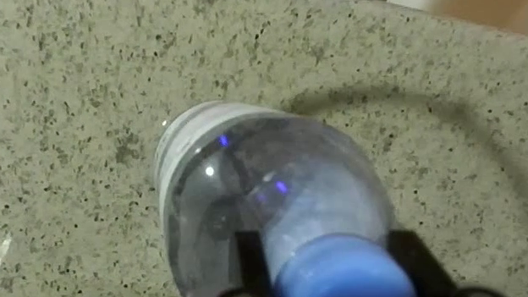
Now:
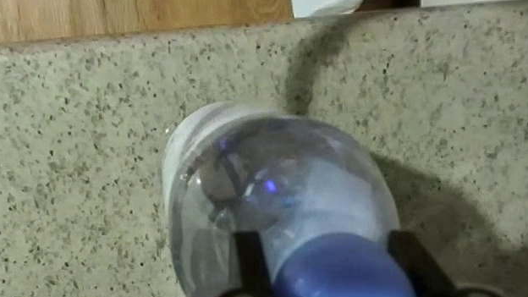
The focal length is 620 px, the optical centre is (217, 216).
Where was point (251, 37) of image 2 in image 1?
out of view
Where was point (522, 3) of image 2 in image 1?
[411, 11]
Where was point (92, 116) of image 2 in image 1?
out of view
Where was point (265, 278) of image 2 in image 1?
on the gripper
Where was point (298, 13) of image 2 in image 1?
hidden
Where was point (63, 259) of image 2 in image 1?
out of view
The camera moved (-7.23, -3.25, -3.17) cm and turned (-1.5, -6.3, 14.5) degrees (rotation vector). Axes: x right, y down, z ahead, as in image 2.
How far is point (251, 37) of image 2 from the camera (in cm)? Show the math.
Match in image 1: out of view, so can't triangulate
Estimated depth ≈ 38.5 cm
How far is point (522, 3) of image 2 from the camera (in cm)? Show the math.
Match in image 1: (411, 11)
Lens distortion: small
Without the rotation = (411, 11) rotated by (1.5, 6.3, -14.5) degrees = (427, -68)
Shift in x = 427 − 522 = -95 px
Pixels from centre = 427 − 217 = 210 px
Depth = (focal length × move right − pixels from centre × move ahead) / shift = (620 × (-7.23) − 210 × (-3.17)) / (-95) = (-4482.6 − (-665.7)) / (-95) = -3816.9 / (-95) = 40.2 cm
